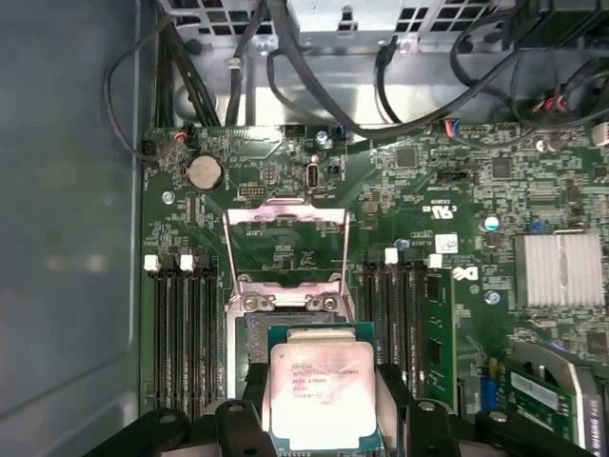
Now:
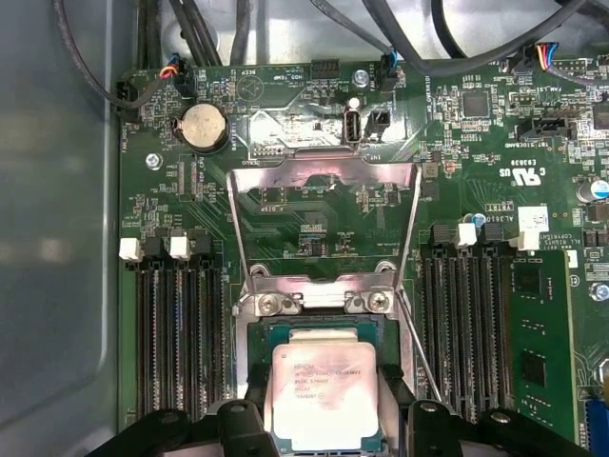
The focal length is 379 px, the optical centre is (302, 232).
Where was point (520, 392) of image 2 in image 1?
[428, 368]
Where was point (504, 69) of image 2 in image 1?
[428, 132]
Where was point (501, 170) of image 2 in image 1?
[424, 207]
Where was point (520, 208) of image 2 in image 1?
[436, 236]
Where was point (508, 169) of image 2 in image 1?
[429, 207]
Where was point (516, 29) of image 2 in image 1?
[441, 98]
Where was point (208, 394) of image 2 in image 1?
[206, 369]
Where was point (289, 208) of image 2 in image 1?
[267, 233]
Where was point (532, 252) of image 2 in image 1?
[435, 269]
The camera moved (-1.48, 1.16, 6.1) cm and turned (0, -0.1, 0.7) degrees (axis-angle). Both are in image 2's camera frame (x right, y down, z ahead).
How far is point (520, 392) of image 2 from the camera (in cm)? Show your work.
Same point in image 1: (428, 368)
Lens distortion: small
With the camera's turn undone = (428, 368) rotated by (0, 0.1, -0.7) degrees = (430, 367)
Shift in x = 430 − 520 = -90 px
Pixels from centre = 430 − 302 = 128 px
Depth = (focal length × move right − pixels from centre × move ahead) / shift = (379 × (-1.48) − 128 × 6.1) / (-90) = (-560.92 − 780.8) / (-90) = -1341.72 / (-90) = 14.9 cm
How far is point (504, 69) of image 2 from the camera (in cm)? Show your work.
Same point in image 1: (428, 132)
Lens distortion: small
With the camera's turn undone = (428, 132) rotated by (0, 0.1, -0.7) degrees = (428, 130)
Shift in x = 428 − 504 = -76 px
Pixels from centre = 428 − 302 = 126 px
Depth = (focal length × move right − pixels from centre × move ahead) / shift = (379 × (-1.48) − 126 × 6.1) / (-76) = (-560.92 − 768.6) / (-76) = -1329.52 / (-76) = 17.5 cm
